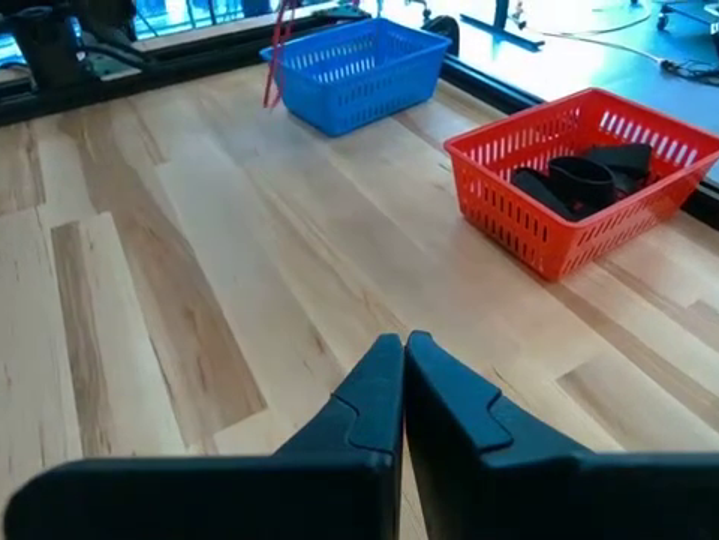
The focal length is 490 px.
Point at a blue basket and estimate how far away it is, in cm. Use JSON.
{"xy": [346, 60], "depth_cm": 52.5}
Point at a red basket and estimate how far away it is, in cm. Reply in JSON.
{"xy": [593, 119], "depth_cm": 37.1}
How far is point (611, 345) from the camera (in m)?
0.27
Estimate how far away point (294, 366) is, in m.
0.27
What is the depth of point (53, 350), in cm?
28.0
